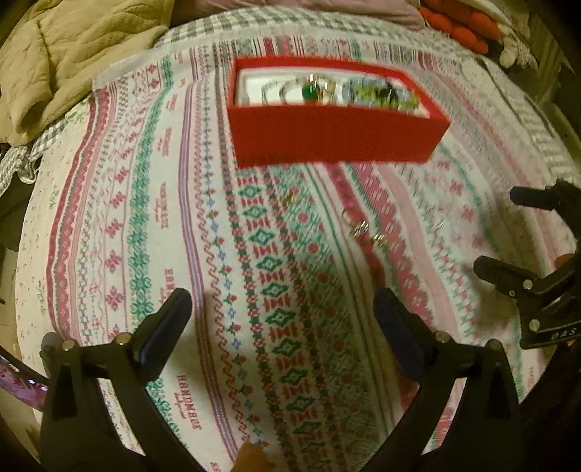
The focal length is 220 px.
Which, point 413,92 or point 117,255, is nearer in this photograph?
point 117,255

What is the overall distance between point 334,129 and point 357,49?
0.290m

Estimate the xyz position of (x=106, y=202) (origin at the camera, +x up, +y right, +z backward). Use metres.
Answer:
(0.025, -0.161, -0.159)

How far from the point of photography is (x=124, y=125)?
0.212 meters

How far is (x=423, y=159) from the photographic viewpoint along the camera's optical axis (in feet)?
0.578

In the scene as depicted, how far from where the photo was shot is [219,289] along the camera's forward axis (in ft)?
0.434

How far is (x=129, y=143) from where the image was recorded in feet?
0.611

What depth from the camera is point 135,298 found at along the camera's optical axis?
0.127 meters

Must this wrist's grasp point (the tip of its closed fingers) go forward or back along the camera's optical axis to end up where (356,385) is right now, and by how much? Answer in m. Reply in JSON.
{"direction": "back", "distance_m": 0.026}

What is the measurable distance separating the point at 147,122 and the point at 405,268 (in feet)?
0.944

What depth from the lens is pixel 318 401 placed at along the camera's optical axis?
0.326ft

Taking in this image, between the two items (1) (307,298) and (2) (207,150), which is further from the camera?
(2) (207,150)

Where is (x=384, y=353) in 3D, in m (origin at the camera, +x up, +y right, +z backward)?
(-0.078, 0.064, -0.114)

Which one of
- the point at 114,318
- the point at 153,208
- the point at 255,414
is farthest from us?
the point at 153,208

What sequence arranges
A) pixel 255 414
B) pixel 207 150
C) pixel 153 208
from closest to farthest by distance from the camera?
pixel 255 414 → pixel 153 208 → pixel 207 150

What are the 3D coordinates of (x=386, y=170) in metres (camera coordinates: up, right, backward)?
(0.051, 0.092, -0.175)

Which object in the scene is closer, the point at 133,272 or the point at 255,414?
the point at 255,414

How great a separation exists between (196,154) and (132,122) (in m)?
0.138

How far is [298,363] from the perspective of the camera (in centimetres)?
11.1

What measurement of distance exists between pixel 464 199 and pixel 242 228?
20.8cm

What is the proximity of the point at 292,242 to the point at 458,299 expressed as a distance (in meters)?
0.136

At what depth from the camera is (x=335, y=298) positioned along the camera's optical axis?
13.0 cm

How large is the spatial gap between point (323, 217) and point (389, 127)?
8.7 cm

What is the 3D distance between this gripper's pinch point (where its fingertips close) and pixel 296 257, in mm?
22

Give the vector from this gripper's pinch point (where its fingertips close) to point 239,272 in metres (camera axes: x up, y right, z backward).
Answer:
(0.008, -0.026, -0.007)

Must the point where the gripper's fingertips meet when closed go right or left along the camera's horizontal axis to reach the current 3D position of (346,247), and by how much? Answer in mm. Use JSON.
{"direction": "right", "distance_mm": 44}

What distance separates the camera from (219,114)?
0.199m
